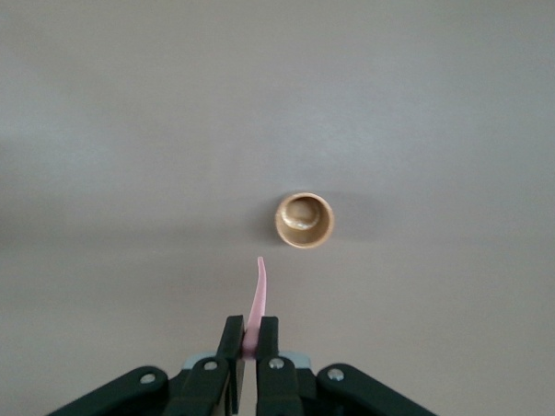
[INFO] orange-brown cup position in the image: column 306, row 220
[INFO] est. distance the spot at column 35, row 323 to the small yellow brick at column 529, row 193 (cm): can't see any small yellow brick
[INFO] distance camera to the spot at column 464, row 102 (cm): 59.3
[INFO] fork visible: N
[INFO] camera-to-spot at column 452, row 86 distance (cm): 59.1
